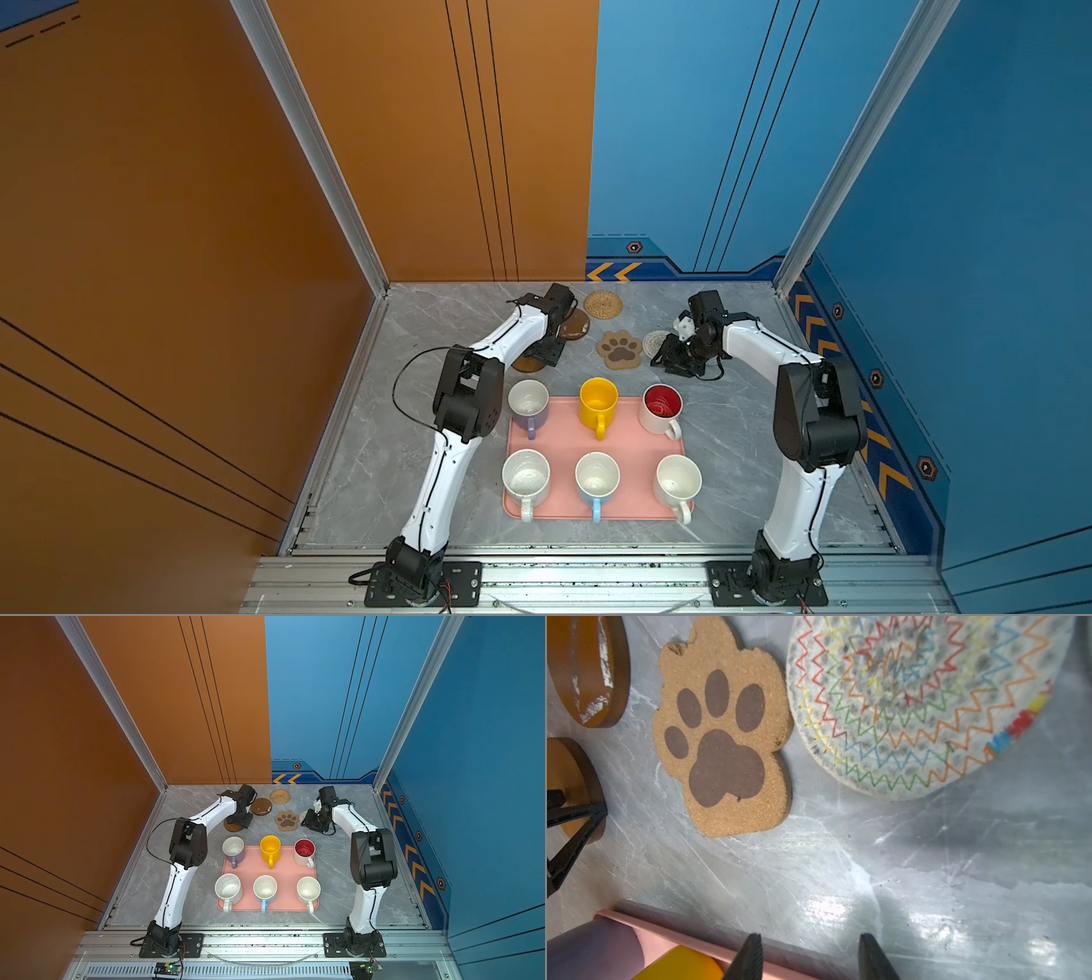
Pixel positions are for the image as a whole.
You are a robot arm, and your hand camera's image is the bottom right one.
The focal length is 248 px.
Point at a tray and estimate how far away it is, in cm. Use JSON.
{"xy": [682, 940], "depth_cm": 21.4}
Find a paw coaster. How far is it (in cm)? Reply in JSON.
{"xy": [719, 724], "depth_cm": 15.0}
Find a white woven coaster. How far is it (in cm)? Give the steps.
Pixel: (922, 687)
Edge pixels: (788, 695), (1048, 695)
Apparent span = 1048 - 788 = 260 px
Real span ≈ 10.1 cm
Distance from the camera = focal length * real span / apparent span = 248 * 10.1 / 260 = 9.6 cm
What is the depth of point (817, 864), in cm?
14.7
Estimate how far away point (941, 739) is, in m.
0.098
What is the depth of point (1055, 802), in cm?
9.0
